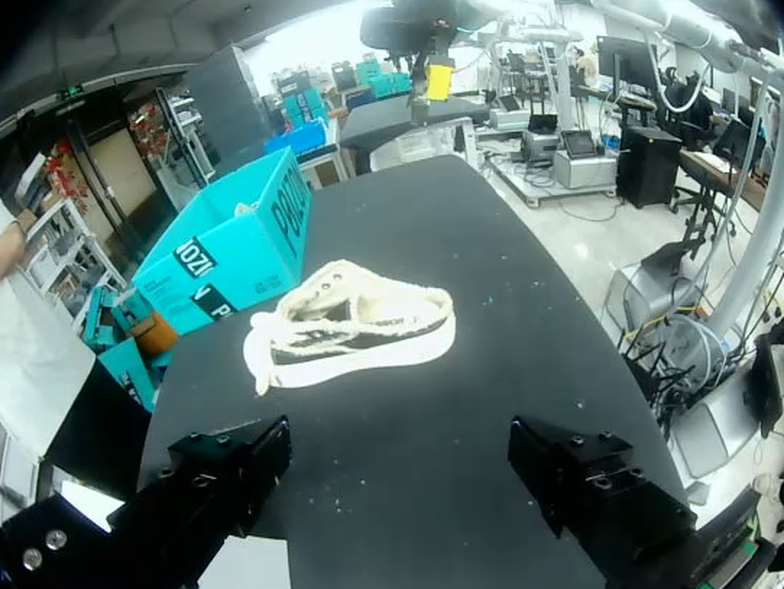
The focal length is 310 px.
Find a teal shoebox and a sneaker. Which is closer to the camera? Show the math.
Teal shoebox: at (233, 251), depth ≈ 39.9 cm
Sneaker: at (352, 319), depth ≈ 29.9 cm
Compare the depths: 29.9 < 39.9
Closer: sneaker
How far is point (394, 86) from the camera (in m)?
2.16
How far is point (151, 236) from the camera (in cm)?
248.4
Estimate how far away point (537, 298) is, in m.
0.36
